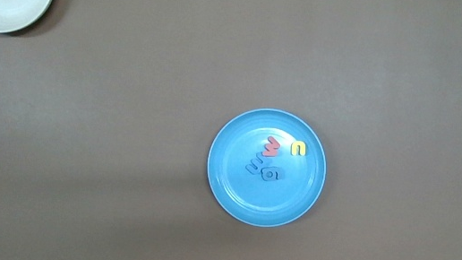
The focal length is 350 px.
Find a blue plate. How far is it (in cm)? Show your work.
Position in the image: (266, 161)
Opposite edges: (266, 108), (266, 226)
Span in pixels = 226 - 108 = 118 px
Real span ≈ 19.7 cm
Depth = focal length × real span / span in pixels = 350 × 19.7 / 118 = 58.4 cm
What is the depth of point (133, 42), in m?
0.571
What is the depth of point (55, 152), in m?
0.595
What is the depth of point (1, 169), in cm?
59.8
